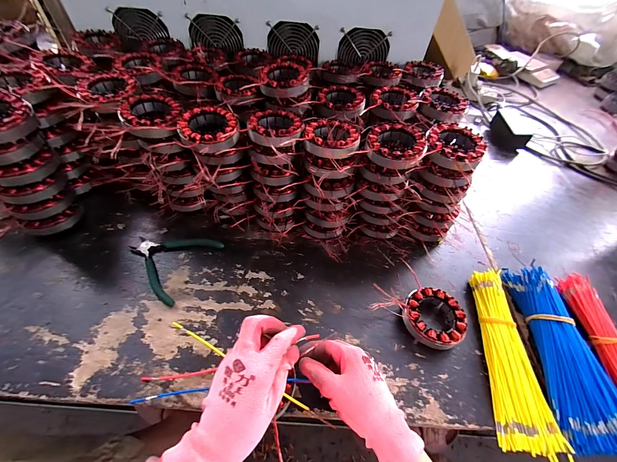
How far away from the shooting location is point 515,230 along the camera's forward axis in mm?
552

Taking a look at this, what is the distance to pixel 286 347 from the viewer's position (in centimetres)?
27.9

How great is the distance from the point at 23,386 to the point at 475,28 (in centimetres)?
181.6

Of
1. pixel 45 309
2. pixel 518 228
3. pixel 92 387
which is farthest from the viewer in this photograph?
pixel 518 228

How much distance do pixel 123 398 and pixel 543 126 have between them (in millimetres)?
1188

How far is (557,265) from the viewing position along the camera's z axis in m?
0.500

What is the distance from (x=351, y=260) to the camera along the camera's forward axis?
1.563ft

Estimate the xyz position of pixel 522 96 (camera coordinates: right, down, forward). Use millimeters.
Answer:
(773, -487, 948)

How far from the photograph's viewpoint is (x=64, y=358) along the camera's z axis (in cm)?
33.9

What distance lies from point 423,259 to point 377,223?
0.109 m

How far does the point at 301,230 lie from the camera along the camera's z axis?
0.512m

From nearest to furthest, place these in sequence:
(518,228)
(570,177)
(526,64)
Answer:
1. (518,228)
2. (570,177)
3. (526,64)

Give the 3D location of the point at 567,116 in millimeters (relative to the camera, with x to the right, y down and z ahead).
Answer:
(892, -394, 906)

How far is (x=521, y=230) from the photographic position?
55.3 cm

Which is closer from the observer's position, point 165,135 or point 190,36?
point 165,135

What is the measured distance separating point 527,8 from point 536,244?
130.6cm

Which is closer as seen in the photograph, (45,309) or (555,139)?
(45,309)

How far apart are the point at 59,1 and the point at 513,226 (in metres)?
1.064

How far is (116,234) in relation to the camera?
1.557ft

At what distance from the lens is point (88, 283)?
411 millimetres

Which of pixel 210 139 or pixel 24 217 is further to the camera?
pixel 24 217

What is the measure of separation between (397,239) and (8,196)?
64.1 centimetres

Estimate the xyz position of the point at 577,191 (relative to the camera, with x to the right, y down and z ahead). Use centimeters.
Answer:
(67.4, -10.0, 65.7)
